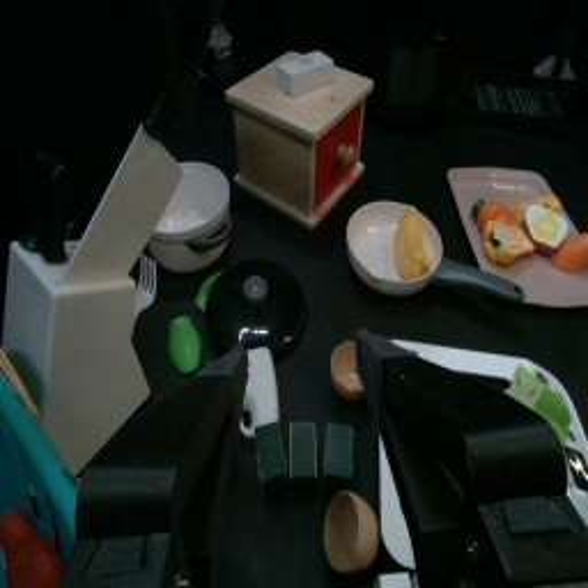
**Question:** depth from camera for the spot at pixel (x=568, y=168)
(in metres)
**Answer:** It's about 0.567m away.

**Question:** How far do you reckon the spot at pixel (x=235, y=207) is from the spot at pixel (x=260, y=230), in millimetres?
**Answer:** They're about 53mm apart.

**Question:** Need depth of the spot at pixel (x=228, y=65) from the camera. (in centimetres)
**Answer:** Looks like 76.3cm.

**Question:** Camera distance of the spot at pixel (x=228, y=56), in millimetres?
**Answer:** The camera is 790mm from the spot at pixel (x=228, y=56).

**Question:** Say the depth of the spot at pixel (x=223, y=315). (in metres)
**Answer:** I'd say 0.368m.

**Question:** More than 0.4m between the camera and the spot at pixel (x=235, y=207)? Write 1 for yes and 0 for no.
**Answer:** 1

